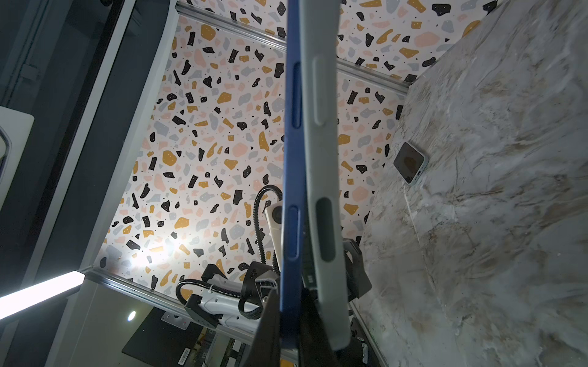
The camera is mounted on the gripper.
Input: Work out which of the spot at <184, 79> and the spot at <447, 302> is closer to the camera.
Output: the spot at <447, 302>
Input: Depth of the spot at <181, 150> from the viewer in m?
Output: 0.852 m
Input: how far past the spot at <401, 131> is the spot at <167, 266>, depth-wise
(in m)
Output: 0.126 m
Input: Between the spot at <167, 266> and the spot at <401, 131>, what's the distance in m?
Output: 0.979 m
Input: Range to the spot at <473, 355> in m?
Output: 0.254 m
